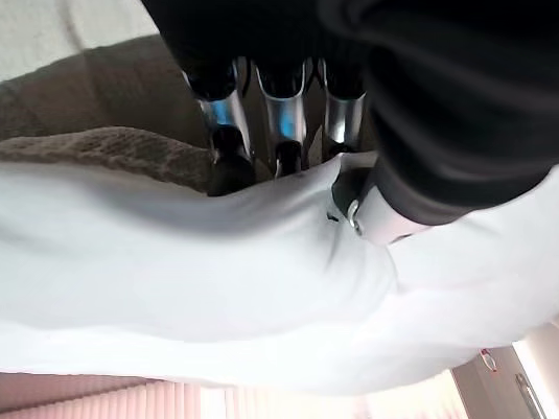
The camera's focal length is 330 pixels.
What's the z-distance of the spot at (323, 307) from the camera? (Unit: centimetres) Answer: Approx. 18.4 centimetres.
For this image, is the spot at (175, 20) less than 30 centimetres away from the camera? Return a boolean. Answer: True
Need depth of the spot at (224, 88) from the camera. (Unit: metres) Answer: Approx. 0.142 metres.
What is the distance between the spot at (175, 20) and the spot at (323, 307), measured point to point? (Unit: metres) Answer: Approx. 0.148 metres.
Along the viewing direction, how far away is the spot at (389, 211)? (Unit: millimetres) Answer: Approx. 122 millimetres.
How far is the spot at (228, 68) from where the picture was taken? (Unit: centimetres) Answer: Approx. 13.8 centimetres.
